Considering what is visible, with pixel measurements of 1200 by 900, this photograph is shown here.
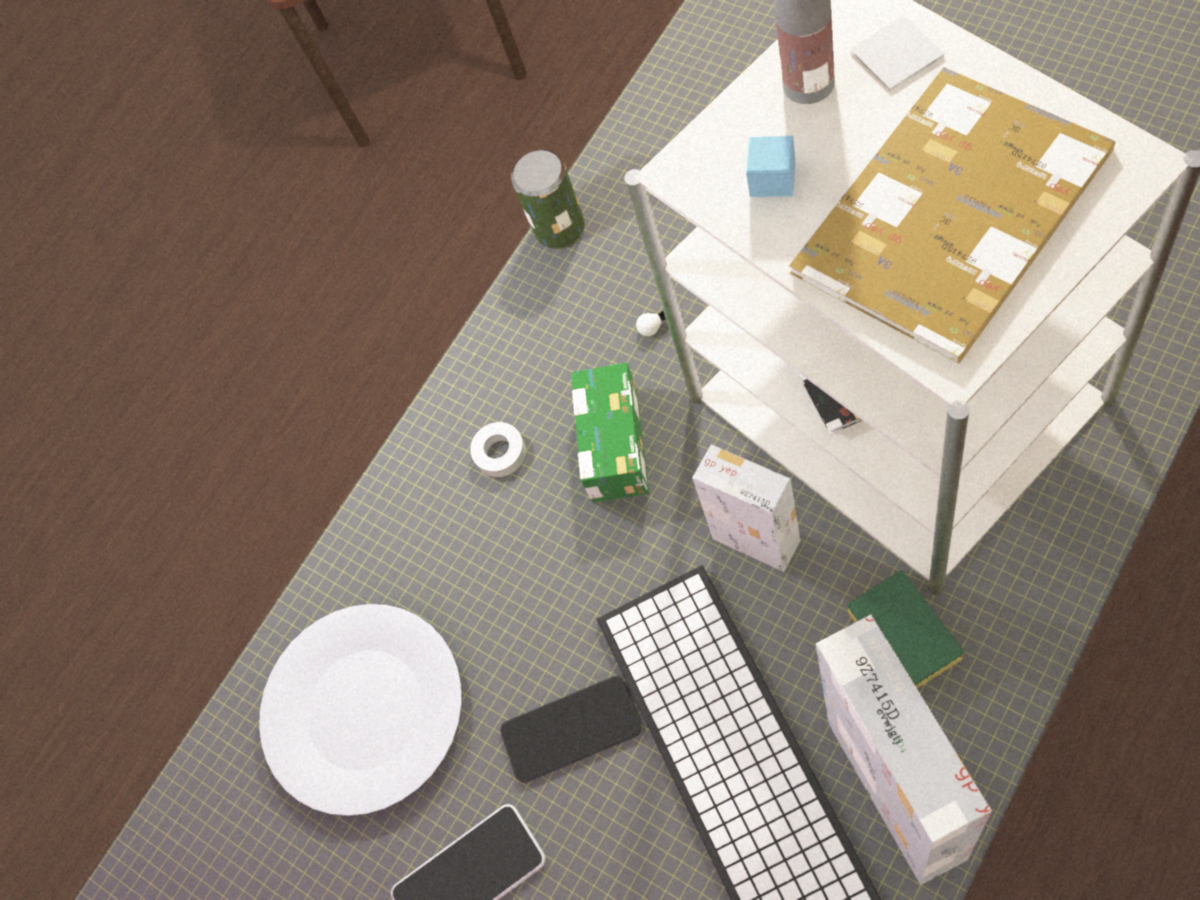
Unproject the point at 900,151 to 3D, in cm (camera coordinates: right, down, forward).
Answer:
(24.7, -24.5, 105.7)

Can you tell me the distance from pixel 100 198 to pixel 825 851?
2.39 meters

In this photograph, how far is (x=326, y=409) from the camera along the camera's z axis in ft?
8.53

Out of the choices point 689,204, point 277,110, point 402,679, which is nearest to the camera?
point 689,204

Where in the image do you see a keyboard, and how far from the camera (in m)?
(731, 748), 1.308 m

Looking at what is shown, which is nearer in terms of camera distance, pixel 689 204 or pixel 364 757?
pixel 689 204

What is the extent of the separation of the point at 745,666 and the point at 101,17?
104.79 inches

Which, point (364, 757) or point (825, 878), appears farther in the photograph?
point (364, 757)

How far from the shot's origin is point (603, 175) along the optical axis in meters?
1.65

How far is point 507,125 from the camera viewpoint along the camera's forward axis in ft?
9.21

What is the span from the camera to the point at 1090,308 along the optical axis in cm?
113.3

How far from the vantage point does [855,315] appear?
1.02m

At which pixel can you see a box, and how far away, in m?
(748, 507), 1.256 m

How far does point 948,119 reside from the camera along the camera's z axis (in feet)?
3.48

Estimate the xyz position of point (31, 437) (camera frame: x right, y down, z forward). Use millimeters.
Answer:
(-1199, -26, 2714)

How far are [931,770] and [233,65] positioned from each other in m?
2.61

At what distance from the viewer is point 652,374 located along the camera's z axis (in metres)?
1.52

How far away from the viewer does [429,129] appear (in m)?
2.85

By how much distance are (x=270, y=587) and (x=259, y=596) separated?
0.03 metres
